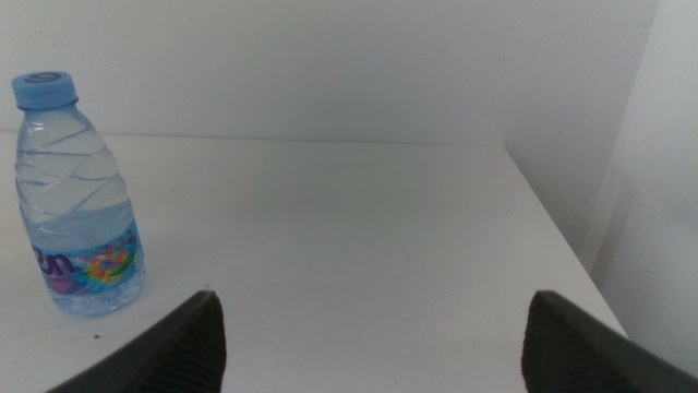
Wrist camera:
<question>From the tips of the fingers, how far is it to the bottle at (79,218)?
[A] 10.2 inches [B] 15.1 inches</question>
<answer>[A]</answer>
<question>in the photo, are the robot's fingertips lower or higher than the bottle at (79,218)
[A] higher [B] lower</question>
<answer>[B]</answer>
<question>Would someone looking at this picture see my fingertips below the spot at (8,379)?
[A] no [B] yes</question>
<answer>[A]</answer>
